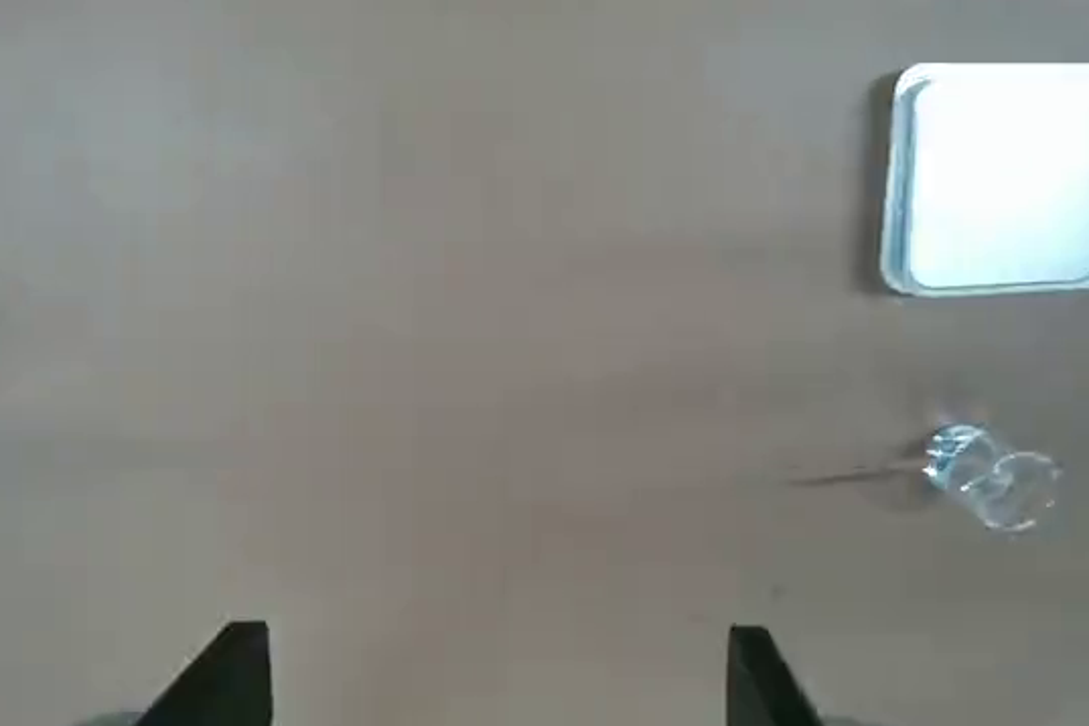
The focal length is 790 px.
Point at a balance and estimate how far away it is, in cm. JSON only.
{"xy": [1027, 179], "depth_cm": 51.3}
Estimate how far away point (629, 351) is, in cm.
55.3
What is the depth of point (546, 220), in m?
0.526
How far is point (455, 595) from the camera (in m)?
0.589
